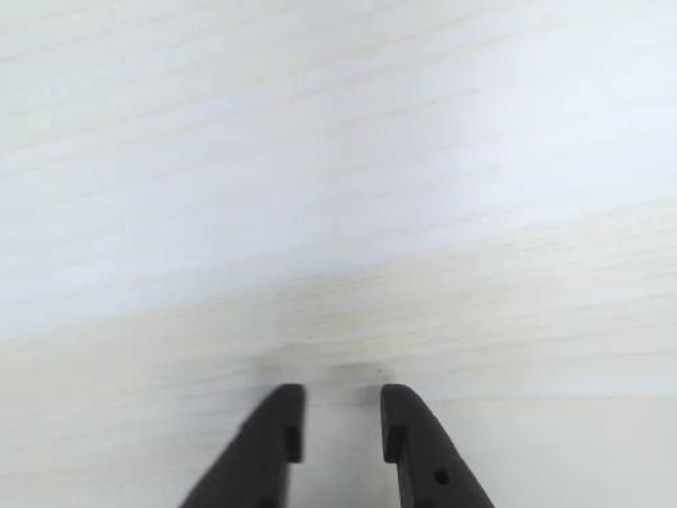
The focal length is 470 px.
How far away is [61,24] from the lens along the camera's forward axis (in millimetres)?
127

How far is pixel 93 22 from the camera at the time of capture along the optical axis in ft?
0.412

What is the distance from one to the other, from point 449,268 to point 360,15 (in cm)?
6.8

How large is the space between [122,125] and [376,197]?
0.242ft

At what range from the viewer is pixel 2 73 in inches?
5.03

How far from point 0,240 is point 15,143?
0.094 ft

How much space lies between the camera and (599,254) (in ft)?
0.392

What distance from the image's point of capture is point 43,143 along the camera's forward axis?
12.8cm

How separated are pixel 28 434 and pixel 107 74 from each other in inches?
4.23

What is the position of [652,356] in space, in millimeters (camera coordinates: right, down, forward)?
(74, 24, 119)

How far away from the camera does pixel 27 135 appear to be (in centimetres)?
12.8

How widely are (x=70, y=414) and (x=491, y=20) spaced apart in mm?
155

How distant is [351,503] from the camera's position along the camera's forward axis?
5.05 inches

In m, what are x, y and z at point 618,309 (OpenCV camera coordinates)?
(0.067, 0.013, 0.120)

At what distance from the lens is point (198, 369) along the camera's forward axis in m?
0.128

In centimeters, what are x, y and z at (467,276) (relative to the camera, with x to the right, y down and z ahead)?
(3.2, 0.6, 12.1)

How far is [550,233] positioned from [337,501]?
0.294 ft

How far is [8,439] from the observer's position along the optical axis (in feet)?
0.433
